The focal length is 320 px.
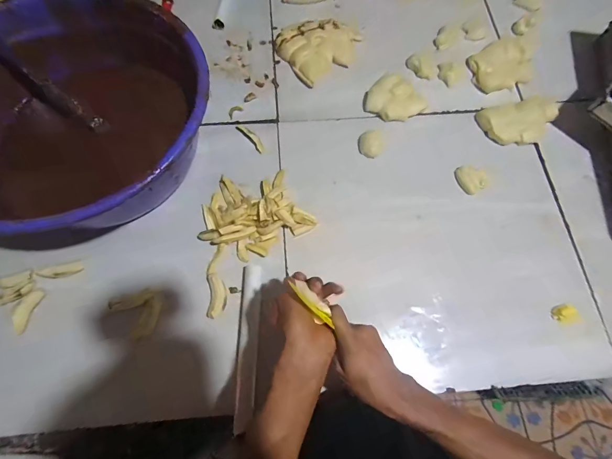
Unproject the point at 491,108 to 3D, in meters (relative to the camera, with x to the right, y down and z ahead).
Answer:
(0.363, -0.238, 0.622)

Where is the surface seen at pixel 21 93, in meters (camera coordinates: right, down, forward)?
(-0.500, -0.239, 0.557)

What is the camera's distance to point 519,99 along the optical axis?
2.074ft

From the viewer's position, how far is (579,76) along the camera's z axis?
0.689 m

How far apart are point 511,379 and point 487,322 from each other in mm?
103

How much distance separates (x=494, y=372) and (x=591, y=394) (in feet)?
3.649

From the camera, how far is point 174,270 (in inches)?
27.78

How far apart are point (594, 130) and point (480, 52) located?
0.263m

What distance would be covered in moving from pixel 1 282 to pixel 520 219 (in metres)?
0.839

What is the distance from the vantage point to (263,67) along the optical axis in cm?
66.3

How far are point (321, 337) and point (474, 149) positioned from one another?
475 mm

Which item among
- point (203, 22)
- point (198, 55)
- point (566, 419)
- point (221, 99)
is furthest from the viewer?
point (566, 419)

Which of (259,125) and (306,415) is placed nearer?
(306,415)

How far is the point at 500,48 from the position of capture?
671 mm

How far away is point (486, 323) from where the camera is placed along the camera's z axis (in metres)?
0.606

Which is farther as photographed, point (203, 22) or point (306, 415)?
point (203, 22)

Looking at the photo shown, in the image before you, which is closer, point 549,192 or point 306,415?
point 306,415

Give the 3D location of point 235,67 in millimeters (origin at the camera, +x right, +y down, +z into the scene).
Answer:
(-147, -336, 659)

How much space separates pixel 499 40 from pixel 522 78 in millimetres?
105

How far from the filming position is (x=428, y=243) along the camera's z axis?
671mm

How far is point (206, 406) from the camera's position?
18.12 inches

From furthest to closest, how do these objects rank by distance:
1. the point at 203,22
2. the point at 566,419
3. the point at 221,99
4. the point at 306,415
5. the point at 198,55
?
1. the point at 566,419
2. the point at 203,22
3. the point at 221,99
4. the point at 198,55
5. the point at 306,415

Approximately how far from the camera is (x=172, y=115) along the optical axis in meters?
0.631
